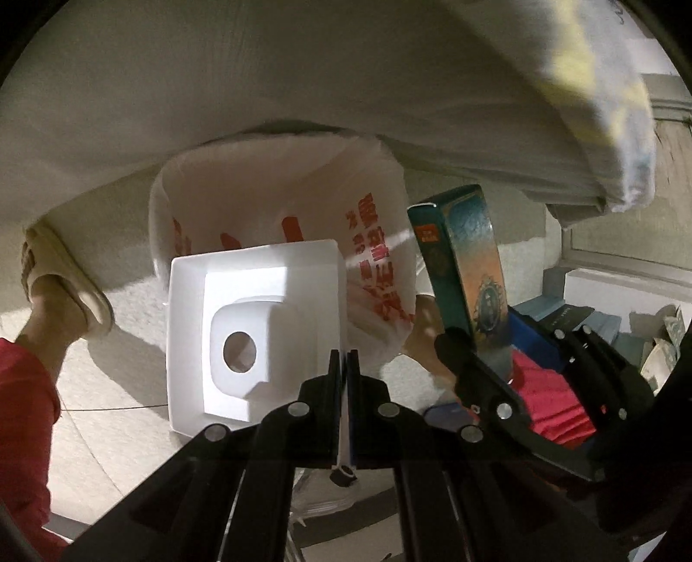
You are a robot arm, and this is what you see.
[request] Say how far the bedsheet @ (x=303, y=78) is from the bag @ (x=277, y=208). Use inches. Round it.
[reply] 11 in
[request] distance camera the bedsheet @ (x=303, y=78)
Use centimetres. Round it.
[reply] 8 cm
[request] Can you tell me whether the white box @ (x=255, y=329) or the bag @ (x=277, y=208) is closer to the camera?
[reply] The white box
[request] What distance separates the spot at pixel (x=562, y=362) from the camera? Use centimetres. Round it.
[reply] 10 cm
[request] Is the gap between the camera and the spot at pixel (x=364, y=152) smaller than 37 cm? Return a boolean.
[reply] True
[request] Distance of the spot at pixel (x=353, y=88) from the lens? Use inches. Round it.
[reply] 4 in
